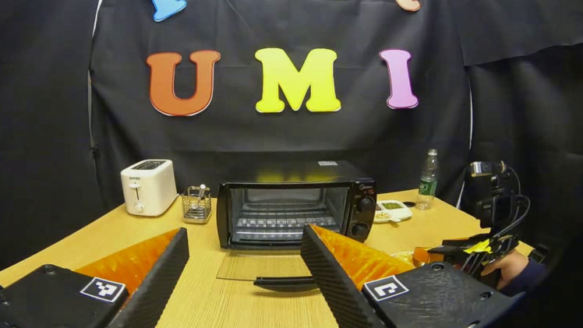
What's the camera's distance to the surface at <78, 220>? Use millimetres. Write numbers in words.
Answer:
seven hundred two millimetres
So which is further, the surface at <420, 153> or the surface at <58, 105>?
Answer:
the surface at <420, 153>
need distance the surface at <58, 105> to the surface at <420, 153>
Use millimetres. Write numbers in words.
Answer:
one thousand four hundred thirty-nine millimetres
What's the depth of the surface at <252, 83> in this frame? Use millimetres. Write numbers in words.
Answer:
eight hundred forty-three millimetres
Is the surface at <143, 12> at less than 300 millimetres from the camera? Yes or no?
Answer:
no
